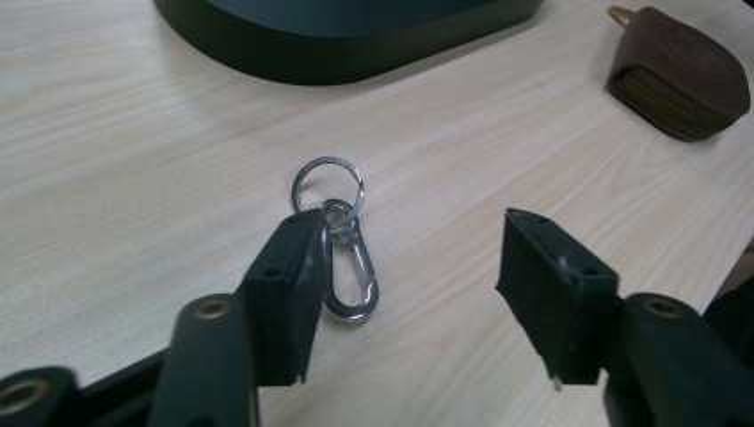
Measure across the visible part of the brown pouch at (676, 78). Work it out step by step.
Actual size ≈ 8.7 cm
Edges: (621, 41), (736, 118)
Size in the image = √((736 - 621)² + (118 - 41)²) = 138 px
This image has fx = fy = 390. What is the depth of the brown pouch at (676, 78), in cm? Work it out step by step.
Distance = focal length × actual size / size in the image = 390 × 8.7 / 138 = 24.6 cm
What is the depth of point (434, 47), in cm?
22.3
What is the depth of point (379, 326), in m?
0.142
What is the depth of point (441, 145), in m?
0.196
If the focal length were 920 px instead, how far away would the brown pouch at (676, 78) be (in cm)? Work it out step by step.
Distance = focal length × actual size / size in the image = 920 × 8.7 / 138 = 58.0 cm
